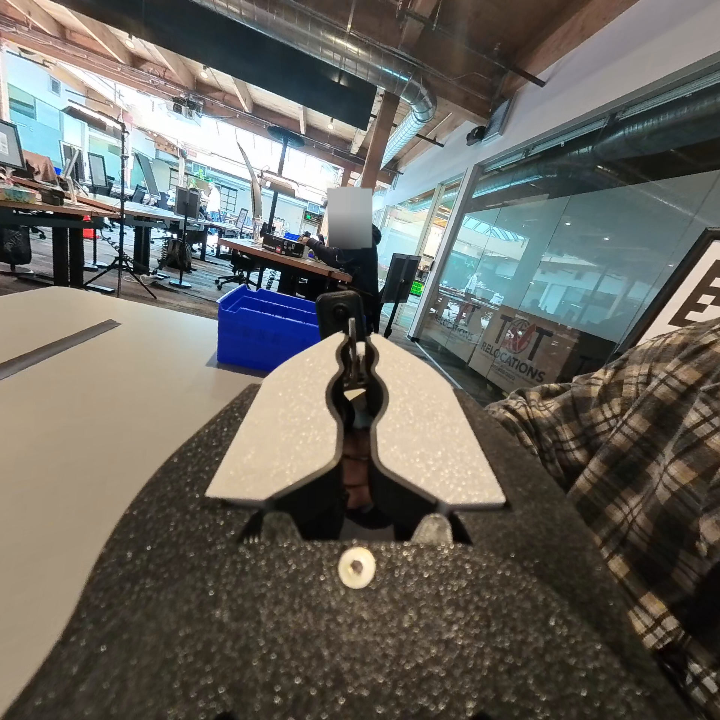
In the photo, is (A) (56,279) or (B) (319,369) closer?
(B) (319,369)

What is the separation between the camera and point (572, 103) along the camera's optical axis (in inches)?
95.68

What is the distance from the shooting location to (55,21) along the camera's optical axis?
4.67m

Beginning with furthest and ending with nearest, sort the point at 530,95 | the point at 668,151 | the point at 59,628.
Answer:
the point at 530,95
the point at 668,151
the point at 59,628

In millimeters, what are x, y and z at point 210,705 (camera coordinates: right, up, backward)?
(-18, -42, -37)

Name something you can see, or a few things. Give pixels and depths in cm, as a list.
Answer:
- tabletop (97, 409): 32.1 cm

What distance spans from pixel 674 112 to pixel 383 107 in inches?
107.01

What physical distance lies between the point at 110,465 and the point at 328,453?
11.40 inches

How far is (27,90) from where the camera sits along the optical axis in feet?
16.11

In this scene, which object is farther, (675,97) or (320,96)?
(320,96)

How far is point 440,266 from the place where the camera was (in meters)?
4.20

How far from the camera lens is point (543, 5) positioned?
2593 mm

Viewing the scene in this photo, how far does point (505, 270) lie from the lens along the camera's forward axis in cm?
294.9

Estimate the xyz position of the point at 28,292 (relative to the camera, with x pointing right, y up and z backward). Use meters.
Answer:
(-0.598, 0.122, -0.545)

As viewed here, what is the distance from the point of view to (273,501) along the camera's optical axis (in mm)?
63

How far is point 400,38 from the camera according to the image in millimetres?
3200

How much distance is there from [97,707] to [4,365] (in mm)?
483

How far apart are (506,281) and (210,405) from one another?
10.207 feet
